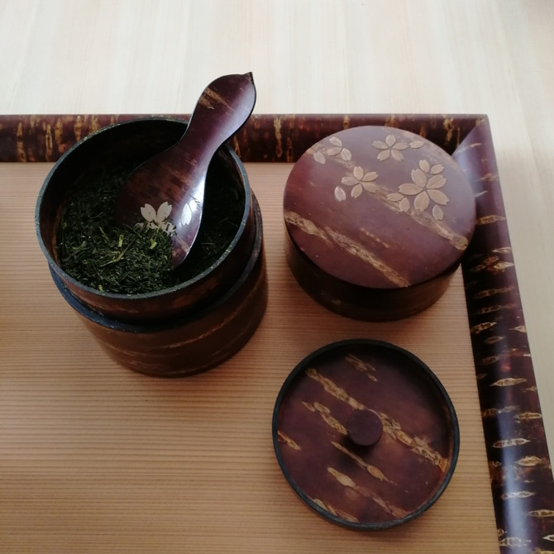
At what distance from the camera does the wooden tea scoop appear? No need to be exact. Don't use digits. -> Thirty-four centimetres
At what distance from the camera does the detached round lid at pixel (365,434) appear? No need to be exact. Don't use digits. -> Thirty-three centimetres
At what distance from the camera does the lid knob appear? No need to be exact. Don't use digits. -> Thirty-four centimetres
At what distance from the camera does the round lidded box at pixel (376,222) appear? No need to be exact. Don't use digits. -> Thirty-six centimetres
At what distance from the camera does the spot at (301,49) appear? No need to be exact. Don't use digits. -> Forty-eight centimetres
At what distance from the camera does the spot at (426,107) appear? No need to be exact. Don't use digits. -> Forty-six centimetres
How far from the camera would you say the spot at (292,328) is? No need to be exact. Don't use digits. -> Thirty-eight centimetres
